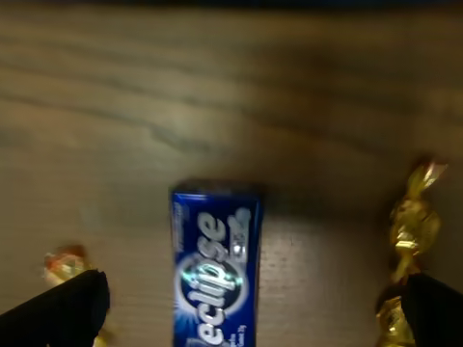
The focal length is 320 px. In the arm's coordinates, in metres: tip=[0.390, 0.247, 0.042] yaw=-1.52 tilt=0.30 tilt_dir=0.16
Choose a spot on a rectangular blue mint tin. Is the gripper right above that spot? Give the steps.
Rectangular blue mint tin: pixel (216, 207)
Going straight down, the gripper lands at: (262, 238)
Error right in the picture: about -0.018 m
Error up in the picture: about 0.013 m
Picture right, in the arm's axes = (cos(yaw), sin(yaw)) = (cos(-1.52), sin(-1.52)) = (0.051, -0.999)
Picture up, in the arm's axes = (-sin(yaw), cos(yaw)) = (0.999, 0.051)
Move = error right * picture right + error up * picture up = -0.018 * (0.051, -0.999) + 0.013 * (0.999, 0.051) = (0.012, 0.019) m
Target = tip + move = (0.390, 0.247) + (0.012, 0.019) = (0.402, 0.266) m
Length of the move = sqrt(0.012^2 + 0.019^2) = 0.022 m
Lined up (within 0.02 m)? 0.022 >= 0.02, so no
